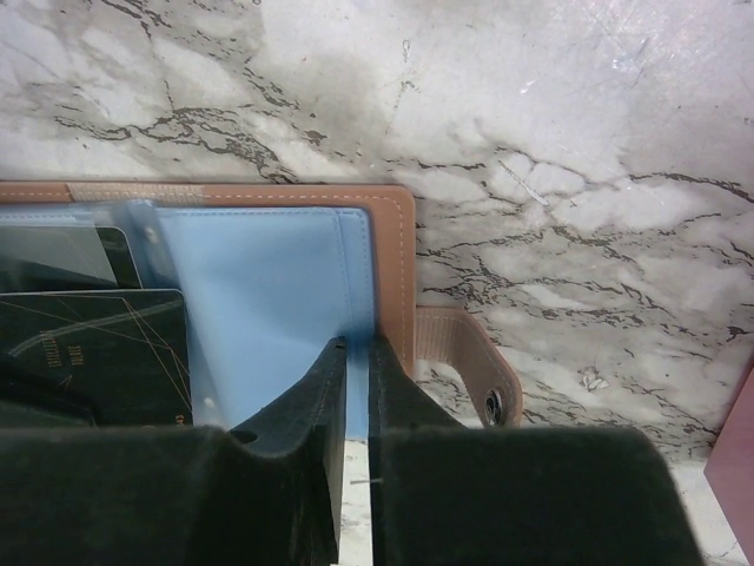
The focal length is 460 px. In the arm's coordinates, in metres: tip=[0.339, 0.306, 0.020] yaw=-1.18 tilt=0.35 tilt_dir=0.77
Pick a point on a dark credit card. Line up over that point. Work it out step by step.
Dark credit card: at (108, 348)
Spot straight below the gripper: (362, 347)
Error right in the picture ≈ -0.082 m
Error up in the picture ≈ 0.000 m
Picture right, in the arm's axes = (cos(yaw), sin(yaw)) = (cos(-1.18), sin(-1.18)) = (0.381, -0.925)
Picture up, in the arm's axes = (-sin(yaw), cos(yaw)) = (0.925, 0.381)
Move = error right × picture right + error up × picture up = -0.082 × (0.381, -0.925) + 0.000 × (0.925, 0.381) = (-0.031, 0.076) m
New position = tip + move = (0.339, 0.306) + (-0.031, 0.076) = (0.308, 0.382) m
Distance to move = √((-0.031)² + 0.076²) = 0.082 m
Lined up already (within 0.02 m)? 0.082 ≥ 0.02, so no
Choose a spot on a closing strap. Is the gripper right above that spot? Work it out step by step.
Closing strap: at (451, 339)
Spot straight below the gripper: (362, 347)
Error right in the picture ≈ 0.028 m
Error up in the picture ≈ 0.002 m
Picture right, in the arm's axes = (cos(yaw), sin(yaw)) = (cos(-1.18), sin(-1.18)) = (0.381, -0.925)
Picture up, in the arm's axes = (-sin(yaw), cos(yaw)) = (0.925, 0.381)
Move = error right × picture right + error up × picture up = 0.028 × (0.381, -0.925) + 0.002 × (0.925, 0.381) = (0.013, -0.025) m
New position = tip + move = (0.339, 0.306) + (0.013, -0.025) = (0.352, 0.281) m
Distance to move = √(0.013² + (-0.025)²) = 0.028 m
Lined up (within 0.02 m)? 0.028 ≥ 0.02, so no
